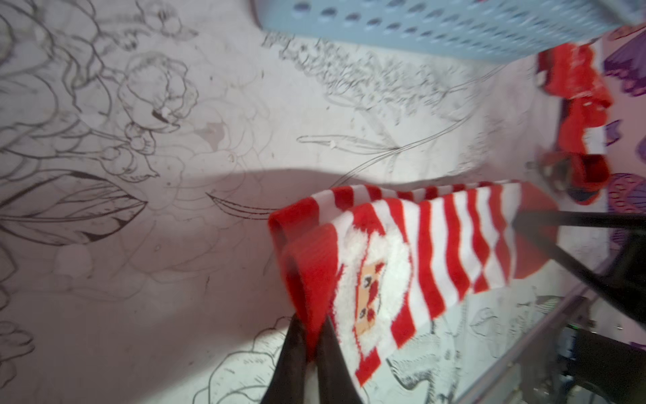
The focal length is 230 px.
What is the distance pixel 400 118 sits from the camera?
169 mm

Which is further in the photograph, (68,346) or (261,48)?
(261,48)

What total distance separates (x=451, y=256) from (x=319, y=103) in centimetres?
14.4

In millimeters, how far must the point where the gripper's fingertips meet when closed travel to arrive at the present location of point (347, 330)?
21

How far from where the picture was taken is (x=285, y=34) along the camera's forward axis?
0.127 metres

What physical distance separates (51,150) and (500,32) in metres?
0.251

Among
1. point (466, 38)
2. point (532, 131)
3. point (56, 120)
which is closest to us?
point (56, 120)

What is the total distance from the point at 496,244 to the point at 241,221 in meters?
0.210

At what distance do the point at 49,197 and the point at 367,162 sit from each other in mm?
155

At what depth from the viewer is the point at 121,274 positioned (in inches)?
3.72

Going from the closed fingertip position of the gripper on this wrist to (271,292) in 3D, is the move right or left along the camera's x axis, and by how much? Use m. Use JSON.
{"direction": "left", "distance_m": 0.023}

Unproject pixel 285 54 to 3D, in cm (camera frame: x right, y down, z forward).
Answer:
(-1.5, -7.5, 12.7)

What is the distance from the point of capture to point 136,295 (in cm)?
9.7

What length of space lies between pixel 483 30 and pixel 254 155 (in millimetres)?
164

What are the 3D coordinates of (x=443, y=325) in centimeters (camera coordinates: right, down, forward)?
(11.2, 10.2, 19.3)

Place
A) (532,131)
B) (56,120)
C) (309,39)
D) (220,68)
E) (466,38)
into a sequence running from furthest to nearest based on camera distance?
(532,131) → (466,38) → (309,39) → (220,68) → (56,120)

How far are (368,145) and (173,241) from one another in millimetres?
126

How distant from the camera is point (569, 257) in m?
0.172

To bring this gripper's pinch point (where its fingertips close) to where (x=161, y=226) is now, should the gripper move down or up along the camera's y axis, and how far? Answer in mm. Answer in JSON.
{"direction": "up", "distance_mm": 39}

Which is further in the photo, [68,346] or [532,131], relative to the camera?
[532,131]

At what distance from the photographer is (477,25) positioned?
0.138 metres

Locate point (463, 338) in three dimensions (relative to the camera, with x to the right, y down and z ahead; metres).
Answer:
(0.138, 0.120, 0.206)

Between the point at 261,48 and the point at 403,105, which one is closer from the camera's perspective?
the point at 261,48

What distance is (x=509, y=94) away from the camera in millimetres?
246

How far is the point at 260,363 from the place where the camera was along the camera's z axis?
0.121 m

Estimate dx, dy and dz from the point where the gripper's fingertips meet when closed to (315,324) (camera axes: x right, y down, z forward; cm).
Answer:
(0.1, -0.7, -1.3)

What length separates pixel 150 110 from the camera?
3.89 inches
